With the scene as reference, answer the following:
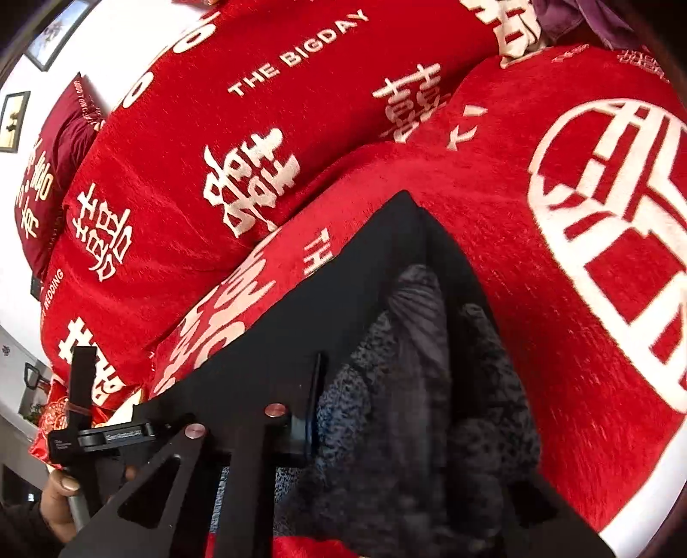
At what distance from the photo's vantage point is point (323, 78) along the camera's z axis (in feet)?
1.123

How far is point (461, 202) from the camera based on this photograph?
17.6 cm

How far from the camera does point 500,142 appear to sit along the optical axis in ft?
0.652

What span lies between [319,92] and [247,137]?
14.5 cm

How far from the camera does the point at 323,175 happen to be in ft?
1.365

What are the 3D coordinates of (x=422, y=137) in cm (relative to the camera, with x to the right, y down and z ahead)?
(13.1, -23.7, 33.8)

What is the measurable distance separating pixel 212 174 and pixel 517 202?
454mm

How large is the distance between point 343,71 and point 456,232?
389 mm

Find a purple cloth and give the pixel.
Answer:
[592, 16]

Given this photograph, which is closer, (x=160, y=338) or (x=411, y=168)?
(x=411, y=168)

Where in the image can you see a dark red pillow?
(43,180)

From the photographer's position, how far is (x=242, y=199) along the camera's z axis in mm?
417

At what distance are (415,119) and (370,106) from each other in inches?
3.80

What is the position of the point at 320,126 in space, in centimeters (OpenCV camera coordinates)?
(-2.7, -27.0, 37.0)

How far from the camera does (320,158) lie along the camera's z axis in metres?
0.398

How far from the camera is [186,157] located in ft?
1.281

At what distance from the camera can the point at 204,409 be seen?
0.198m

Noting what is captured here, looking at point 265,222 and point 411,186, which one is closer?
point 411,186

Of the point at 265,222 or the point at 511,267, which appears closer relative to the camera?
the point at 511,267
